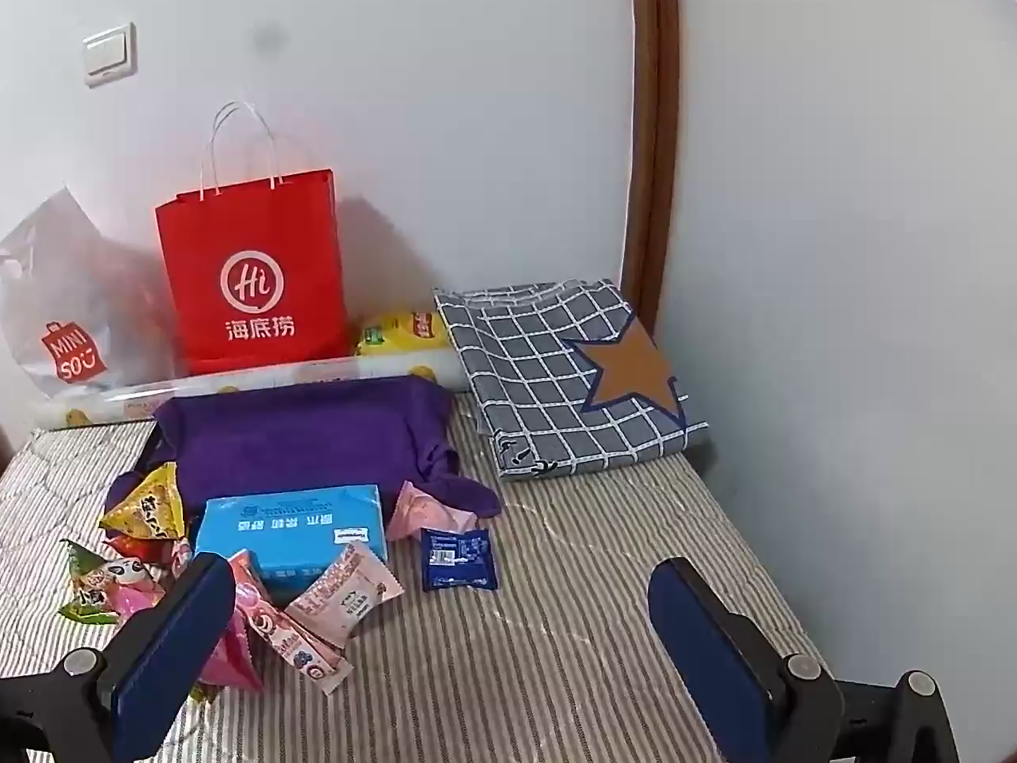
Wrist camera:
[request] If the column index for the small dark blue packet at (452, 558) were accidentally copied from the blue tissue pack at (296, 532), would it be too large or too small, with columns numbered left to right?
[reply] Too small
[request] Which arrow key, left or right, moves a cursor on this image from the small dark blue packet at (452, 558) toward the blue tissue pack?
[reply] Left
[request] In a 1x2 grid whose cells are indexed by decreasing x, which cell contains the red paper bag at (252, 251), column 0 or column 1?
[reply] Column 1
